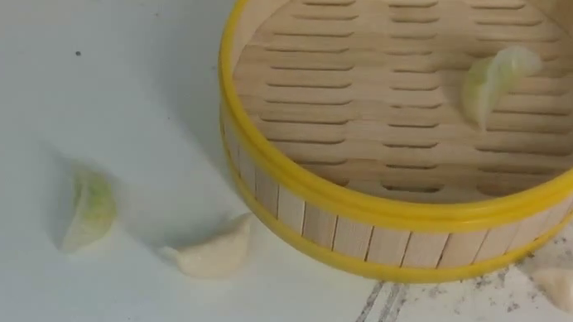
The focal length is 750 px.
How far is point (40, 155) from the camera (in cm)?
48.8
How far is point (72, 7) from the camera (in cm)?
55.5
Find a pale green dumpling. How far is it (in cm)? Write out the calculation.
Position in the image: (94, 199)
Endpoints: (75, 210), (115, 217)
Size in the image = √((115 − 75)² + (217 − 210)²) = 41 px
Actual size ≈ 2.5 cm
Depth = focal length × actual size / size in the image = 750 × 2.5 / 41 = 45.7 cm
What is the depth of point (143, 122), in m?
0.49
